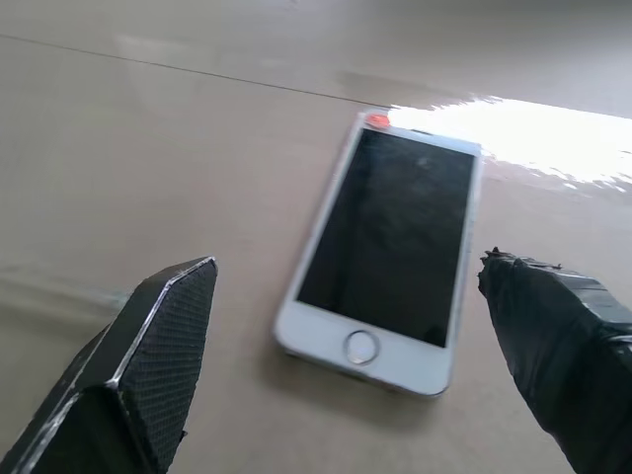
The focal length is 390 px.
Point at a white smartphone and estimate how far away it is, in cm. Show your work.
Position in the image: (371, 305)
Opposite edges: (315, 224), (465, 273)
Size in the image = √((465 - 315)² + (273 - 224)²) = 158 px
Real size ≈ 5.8 cm
Depth = focal length · real size / size in the image = 390 · 5.8 / 158 = 14.3 cm
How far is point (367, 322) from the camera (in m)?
0.129
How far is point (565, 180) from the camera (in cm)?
17.8
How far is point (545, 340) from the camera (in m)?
0.073
